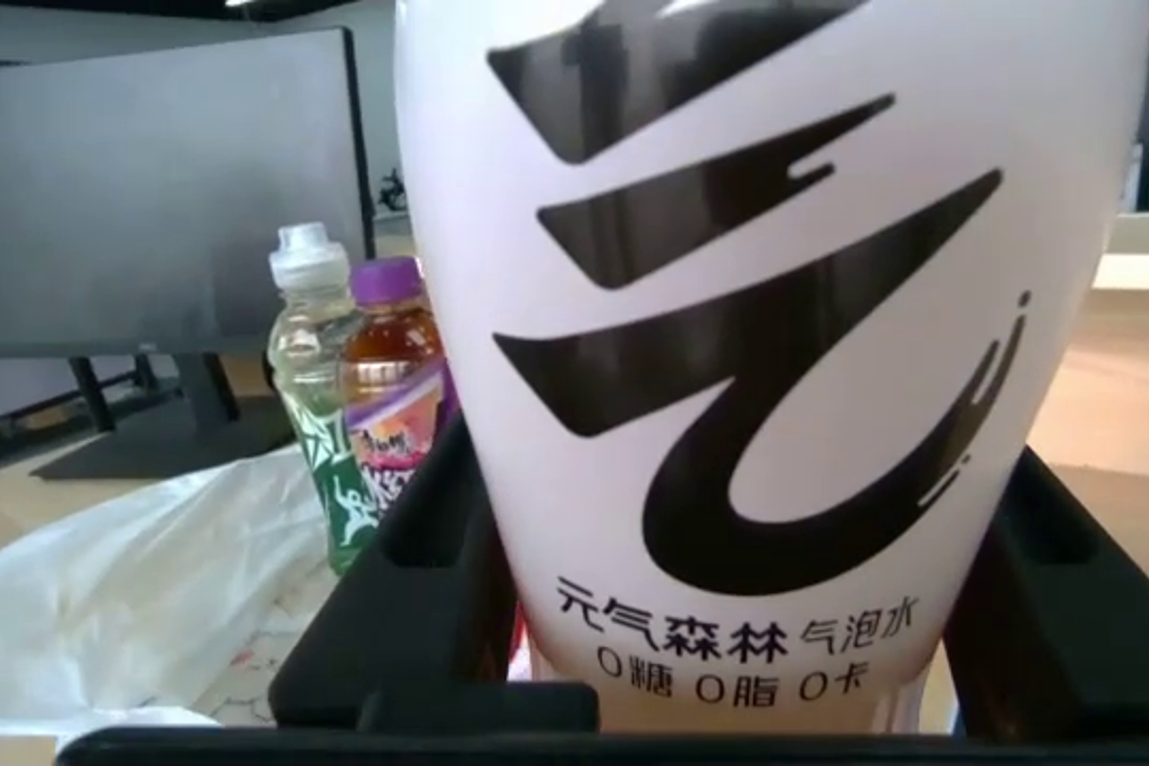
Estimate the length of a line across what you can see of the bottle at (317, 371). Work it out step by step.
Real span ≈ 21.4 cm
Opposite edges: (305, 224), (334, 571)
Span in pixels = √((334 − 305)² + (571 − 224)²) = 348 px
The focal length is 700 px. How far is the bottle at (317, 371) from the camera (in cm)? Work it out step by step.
Distance from the camera = focal length × real span / span in pixels = 700 × 21.4 / 348 = 43.0 cm
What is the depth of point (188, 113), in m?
0.680
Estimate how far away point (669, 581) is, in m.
0.071
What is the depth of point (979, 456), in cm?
6.8
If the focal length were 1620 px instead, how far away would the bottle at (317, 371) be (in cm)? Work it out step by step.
Distance from the camera = focal length × real span / span in pixels = 1620 × 21.4 / 348 = 99.6 cm
